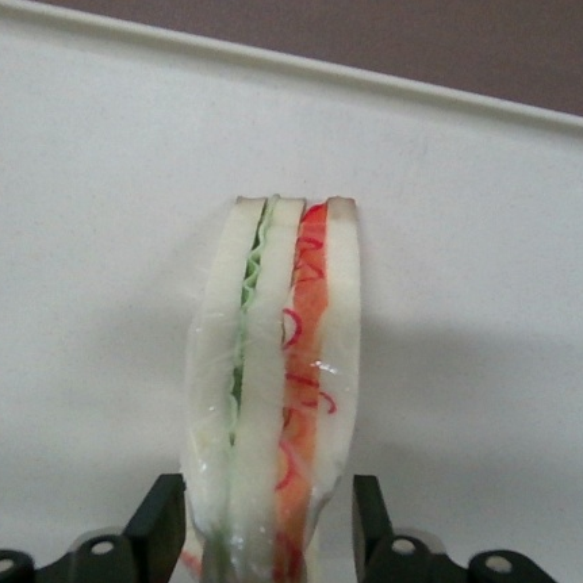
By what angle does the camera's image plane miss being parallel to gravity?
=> 83°
